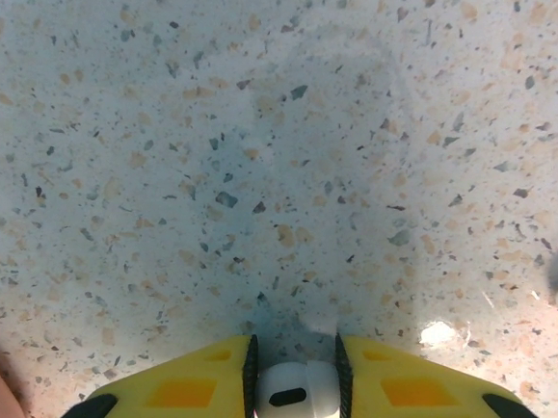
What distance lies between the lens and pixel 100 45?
0.08 m

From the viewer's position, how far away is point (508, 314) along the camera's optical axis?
0.283 feet

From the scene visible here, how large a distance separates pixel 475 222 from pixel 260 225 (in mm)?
48

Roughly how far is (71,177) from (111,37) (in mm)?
33

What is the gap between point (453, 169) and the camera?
80mm

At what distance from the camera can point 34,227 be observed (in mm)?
92

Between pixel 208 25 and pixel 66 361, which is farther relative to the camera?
pixel 66 361

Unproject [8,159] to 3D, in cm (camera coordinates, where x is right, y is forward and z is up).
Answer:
(-6.3, 8.9, 1.1)

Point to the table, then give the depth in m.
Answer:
(271,125), 0.081 m

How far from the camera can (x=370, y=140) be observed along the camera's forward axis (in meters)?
0.08

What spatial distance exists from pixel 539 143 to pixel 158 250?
8.8 cm

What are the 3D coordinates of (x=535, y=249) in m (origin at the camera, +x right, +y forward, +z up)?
(0.058, 0.082, -0.009)

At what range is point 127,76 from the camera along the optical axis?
82 mm

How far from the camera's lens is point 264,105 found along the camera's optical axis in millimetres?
81

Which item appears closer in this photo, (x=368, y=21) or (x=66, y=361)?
(x=368, y=21)

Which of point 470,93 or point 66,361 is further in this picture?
point 66,361

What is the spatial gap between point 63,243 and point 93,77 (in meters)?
0.04

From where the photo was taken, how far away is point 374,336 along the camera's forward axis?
0.09 metres
